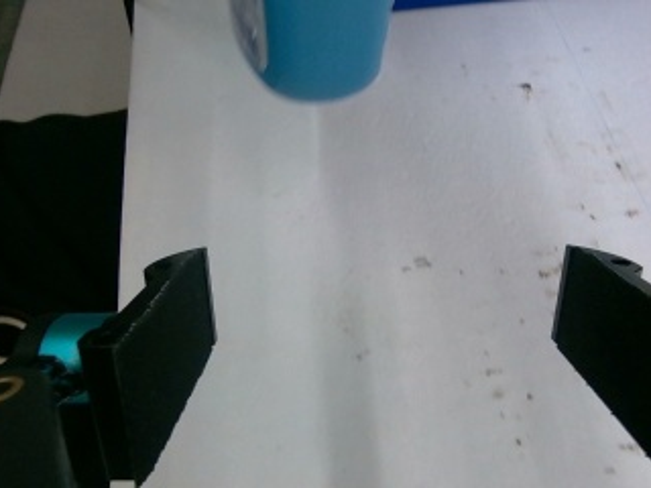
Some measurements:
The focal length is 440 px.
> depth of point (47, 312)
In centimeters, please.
around 33.0 centimeters
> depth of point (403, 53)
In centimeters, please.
around 29.5 centimeters
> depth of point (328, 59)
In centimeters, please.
around 12.9 centimeters
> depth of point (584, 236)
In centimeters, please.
around 23.9 centimeters
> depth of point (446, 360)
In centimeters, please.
around 21.5 centimeters
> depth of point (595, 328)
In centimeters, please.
around 8.9 centimeters
